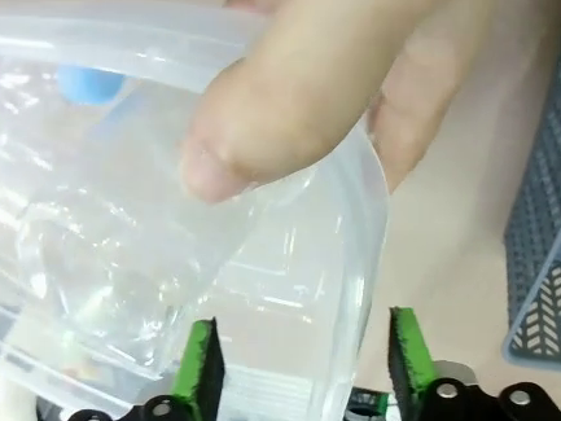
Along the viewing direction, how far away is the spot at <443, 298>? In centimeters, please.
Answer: approx. 46 centimeters
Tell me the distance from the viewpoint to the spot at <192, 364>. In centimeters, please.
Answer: approx. 13 centimeters
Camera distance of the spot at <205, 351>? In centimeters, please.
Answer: approx. 13 centimeters
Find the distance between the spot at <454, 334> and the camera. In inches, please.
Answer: approx. 19 inches
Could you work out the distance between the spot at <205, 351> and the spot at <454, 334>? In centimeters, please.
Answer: approx. 43 centimeters
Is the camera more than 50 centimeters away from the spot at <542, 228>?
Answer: no
